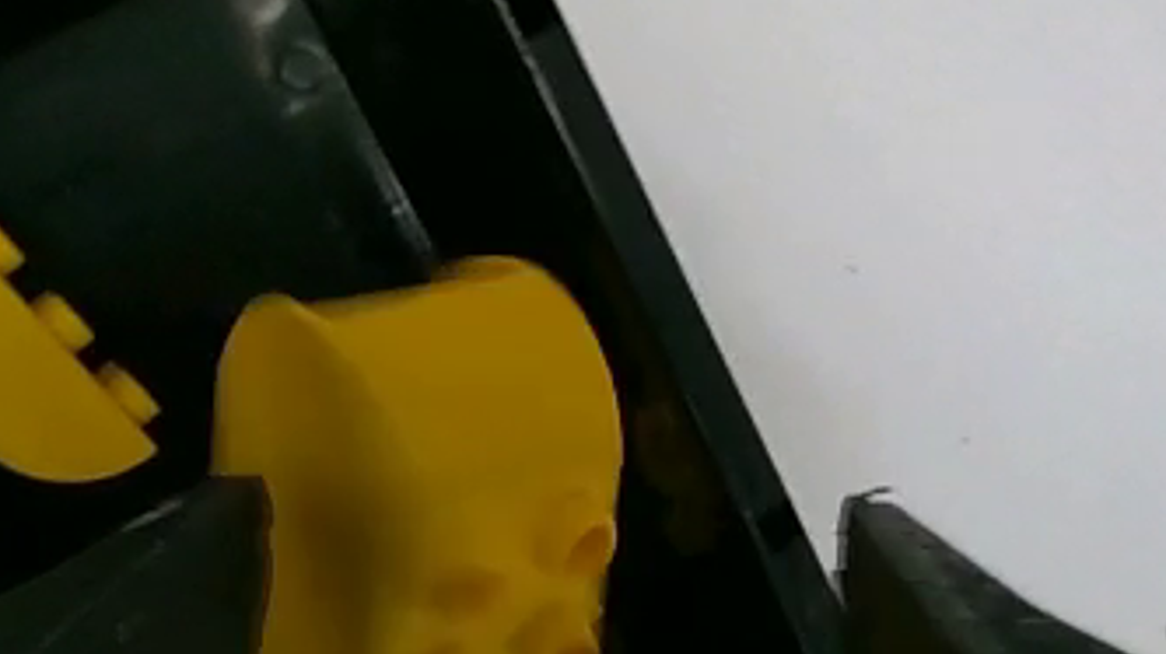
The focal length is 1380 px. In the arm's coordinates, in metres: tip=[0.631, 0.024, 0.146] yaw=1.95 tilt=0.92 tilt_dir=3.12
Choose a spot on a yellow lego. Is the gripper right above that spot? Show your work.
Yellow lego: pixel (432, 431)
Where the gripper would land: (463, 489)
Error right in the picture ≈ -0.005 m
Error up in the picture ≈ 0.007 m
Picture right, in the arm's axes = (cos(yaw), sin(yaw)) = (cos(1.95), sin(1.95)) = (-0.370, 0.929)
Picture up, in the arm's axes = (-sin(yaw), cos(yaw)) = (-0.929, -0.370)
Move = error right * picture right + error up * picture up = -0.005 * (-0.370, 0.929) + 0.007 * (-0.929, -0.370) = (-0.005, -0.007) m
New position = tip + move = (0.631, 0.024) + (-0.005, -0.007) = (0.626, 0.017) m
Length of the move = sqrt((-0.005)^2 + (-0.007)^2) = 0.009 m
Lined up (within 0.02 m)? 0.009 < 0.02, so yes
